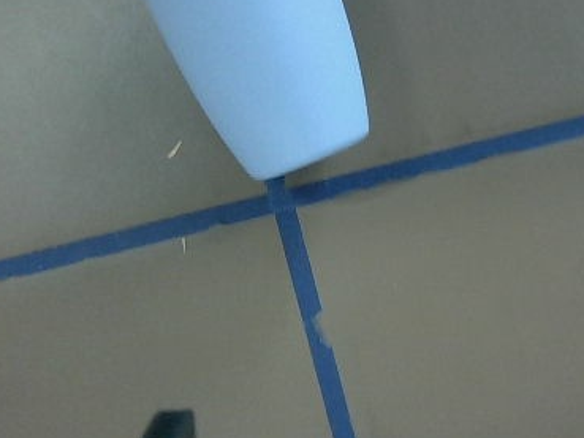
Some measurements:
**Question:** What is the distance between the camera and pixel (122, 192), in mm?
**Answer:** 343 mm, roughly.

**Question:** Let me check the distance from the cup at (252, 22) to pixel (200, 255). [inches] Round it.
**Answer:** Around 5 in, point to point.

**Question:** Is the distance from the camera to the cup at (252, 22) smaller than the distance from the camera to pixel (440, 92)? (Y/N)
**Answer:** Y.

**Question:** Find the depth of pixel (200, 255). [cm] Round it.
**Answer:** About 34 cm from the camera.

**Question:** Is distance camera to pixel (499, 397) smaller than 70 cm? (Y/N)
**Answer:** Y.

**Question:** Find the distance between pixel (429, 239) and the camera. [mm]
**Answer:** I'd say 340 mm.

